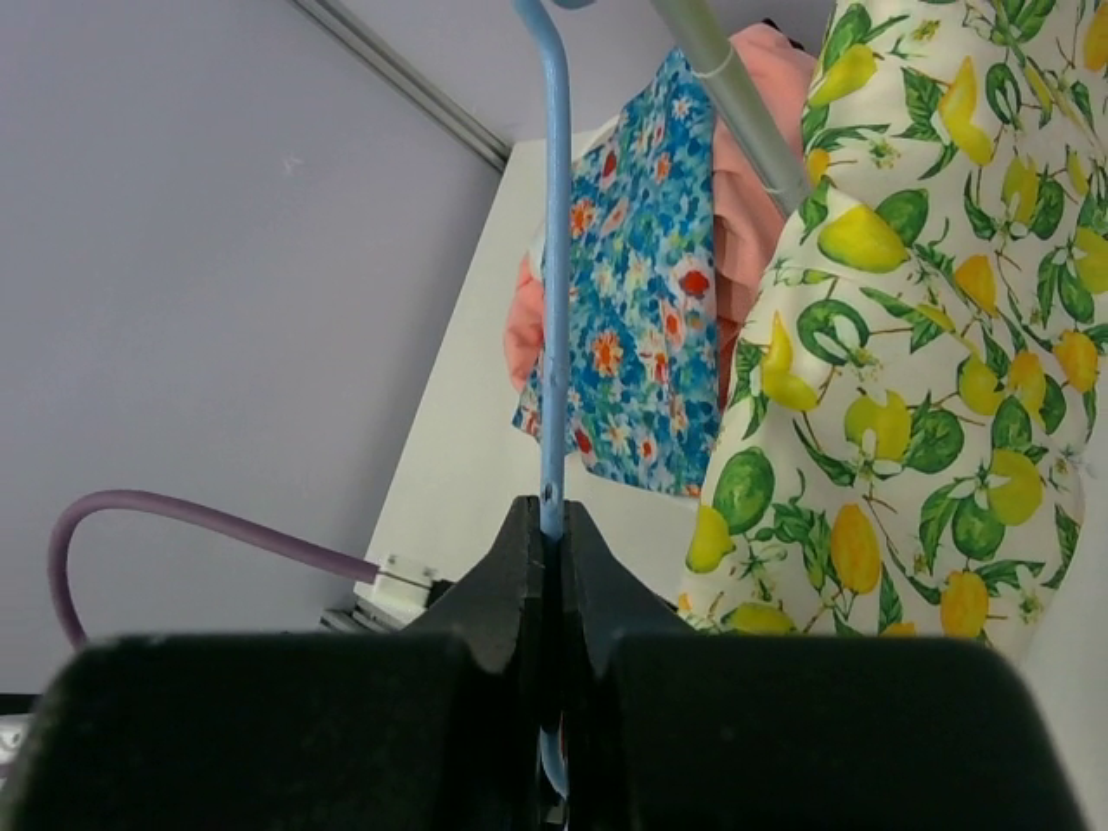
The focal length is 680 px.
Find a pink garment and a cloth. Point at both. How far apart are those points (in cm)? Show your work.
Pink garment: pixel (748, 217), depth ≈ 51.4 cm
Cloth: pixel (644, 411), depth ≈ 57.2 cm
Gap across the image ≈ 16.3 cm
Depth gap = 57.2 - 51.4 = 5.8 cm
Straight-line distance = sqrt(gap across the image^2 + depth gap^2) = sqrt(16.3^2 + 5.8^2) = 17.3 cm
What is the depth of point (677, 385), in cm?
54.0
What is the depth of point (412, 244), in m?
0.988
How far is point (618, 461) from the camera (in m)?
0.610
